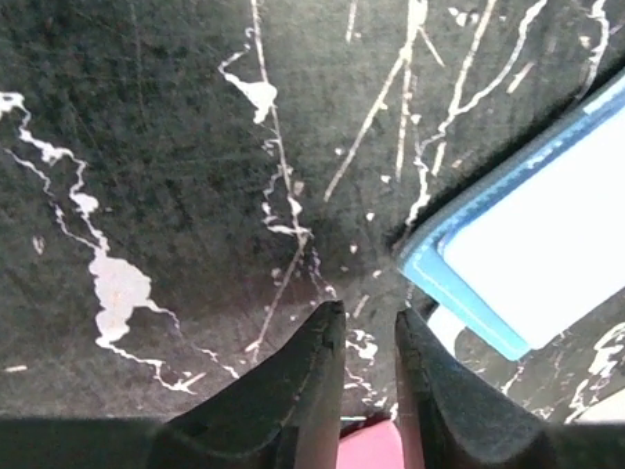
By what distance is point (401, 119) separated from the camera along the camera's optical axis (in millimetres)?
120

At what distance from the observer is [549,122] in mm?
137

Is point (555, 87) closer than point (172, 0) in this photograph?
No

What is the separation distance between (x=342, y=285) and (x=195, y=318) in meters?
0.037

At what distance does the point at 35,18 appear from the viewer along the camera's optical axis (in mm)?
83

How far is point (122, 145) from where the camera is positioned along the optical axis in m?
0.102

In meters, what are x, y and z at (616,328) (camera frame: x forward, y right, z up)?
(0.263, 0.141, -0.044)

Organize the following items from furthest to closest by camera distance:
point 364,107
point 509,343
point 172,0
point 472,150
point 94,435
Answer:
point 509,343, point 472,150, point 364,107, point 172,0, point 94,435

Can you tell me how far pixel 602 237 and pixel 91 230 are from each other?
5.39 inches

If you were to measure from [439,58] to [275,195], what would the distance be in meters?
0.042

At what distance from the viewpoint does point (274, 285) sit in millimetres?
144

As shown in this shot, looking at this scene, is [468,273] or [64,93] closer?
[64,93]

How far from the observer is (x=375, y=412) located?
0.223 meters

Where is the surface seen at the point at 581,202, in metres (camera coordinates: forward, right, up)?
(0.151, 0.071, 0.008)

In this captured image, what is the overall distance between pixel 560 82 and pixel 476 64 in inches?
1.03

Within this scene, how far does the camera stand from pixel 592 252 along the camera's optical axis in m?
0.174

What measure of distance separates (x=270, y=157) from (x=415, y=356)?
4.6 cm

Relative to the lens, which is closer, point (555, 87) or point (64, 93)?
point (64, 93)

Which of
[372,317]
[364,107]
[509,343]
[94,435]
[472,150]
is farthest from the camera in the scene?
[509,343]

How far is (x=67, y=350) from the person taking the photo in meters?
0.134

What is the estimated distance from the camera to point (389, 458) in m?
0.220

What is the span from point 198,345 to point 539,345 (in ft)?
0.408

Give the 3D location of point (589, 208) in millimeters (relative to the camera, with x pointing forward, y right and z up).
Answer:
(155, 75, 7)
